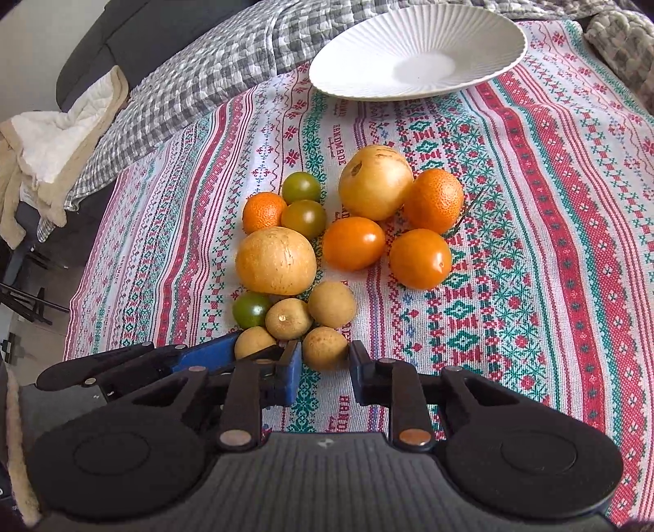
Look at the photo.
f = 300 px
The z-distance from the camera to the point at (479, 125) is 17cm.
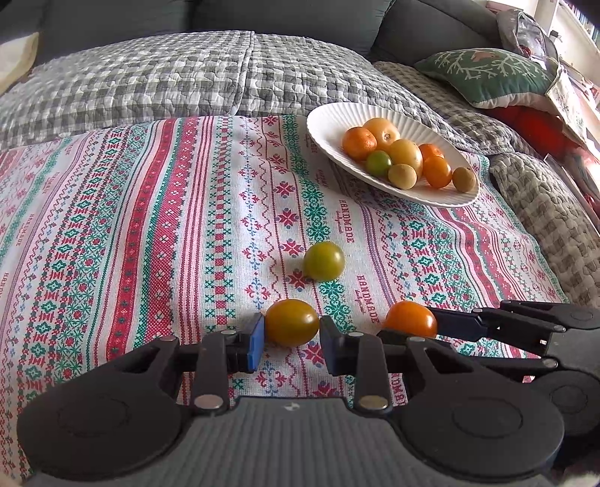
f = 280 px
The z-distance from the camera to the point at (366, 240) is 23cm.
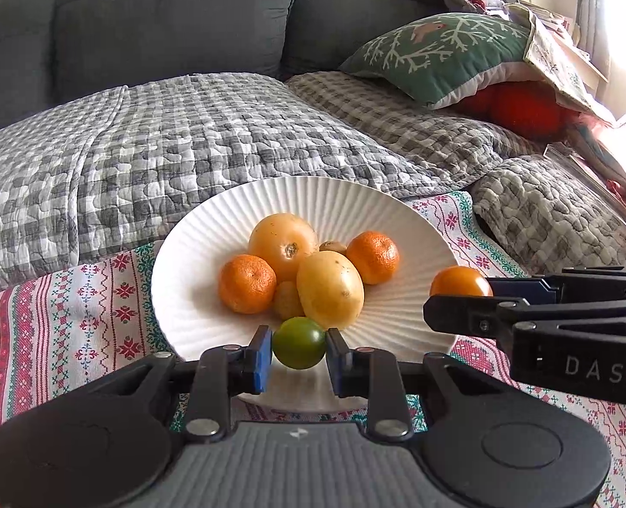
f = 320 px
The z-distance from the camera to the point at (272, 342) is 14cm.
